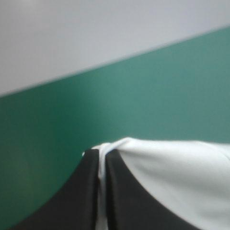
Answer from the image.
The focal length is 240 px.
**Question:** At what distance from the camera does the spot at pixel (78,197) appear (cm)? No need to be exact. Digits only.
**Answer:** 8

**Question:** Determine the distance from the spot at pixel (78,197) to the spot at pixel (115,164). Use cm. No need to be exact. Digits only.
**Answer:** 3

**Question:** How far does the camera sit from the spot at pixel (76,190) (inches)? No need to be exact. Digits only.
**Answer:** 3

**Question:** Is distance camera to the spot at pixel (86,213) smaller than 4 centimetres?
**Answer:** no

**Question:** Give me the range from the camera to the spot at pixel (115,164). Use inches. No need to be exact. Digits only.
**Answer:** 4

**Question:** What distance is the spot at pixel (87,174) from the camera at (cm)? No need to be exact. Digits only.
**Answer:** 9

